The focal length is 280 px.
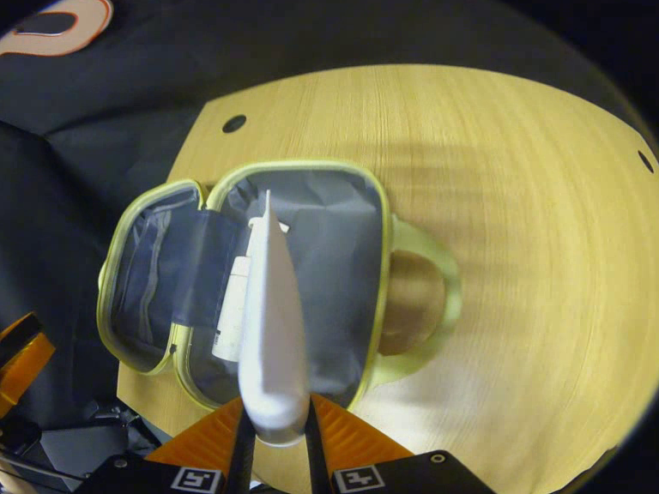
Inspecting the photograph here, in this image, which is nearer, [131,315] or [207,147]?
[131,315]

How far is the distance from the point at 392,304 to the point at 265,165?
234 mm

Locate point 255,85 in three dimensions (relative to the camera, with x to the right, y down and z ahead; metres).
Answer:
(-0.132, -0.404, 0.489)

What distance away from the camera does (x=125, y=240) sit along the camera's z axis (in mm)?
375

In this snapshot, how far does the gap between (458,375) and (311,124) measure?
44.9 cm

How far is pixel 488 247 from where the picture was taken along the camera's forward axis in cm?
28.6

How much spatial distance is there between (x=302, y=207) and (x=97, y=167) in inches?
23.46

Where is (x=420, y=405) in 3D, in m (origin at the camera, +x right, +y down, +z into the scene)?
(0.112, 0.188, 0.247)

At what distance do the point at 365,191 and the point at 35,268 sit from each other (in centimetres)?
84.2

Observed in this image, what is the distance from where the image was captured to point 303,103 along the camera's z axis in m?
0.443

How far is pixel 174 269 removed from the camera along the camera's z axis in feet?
1.128

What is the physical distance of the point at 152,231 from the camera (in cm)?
38.9

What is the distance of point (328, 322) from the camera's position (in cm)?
28.3

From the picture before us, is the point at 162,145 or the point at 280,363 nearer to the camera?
the point at 280,363

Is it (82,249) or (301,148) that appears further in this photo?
(82,249)

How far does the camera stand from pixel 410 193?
0.336m

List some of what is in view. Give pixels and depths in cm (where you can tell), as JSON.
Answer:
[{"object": "open suitcase", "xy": [360, 177], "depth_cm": 27.7}, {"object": "pump bottle", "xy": [231, 304], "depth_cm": 28.9}, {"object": "table", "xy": [537, 262]}, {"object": "white tube", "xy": [270, 322], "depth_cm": 9.5}]

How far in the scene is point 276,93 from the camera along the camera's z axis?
47.5 cm
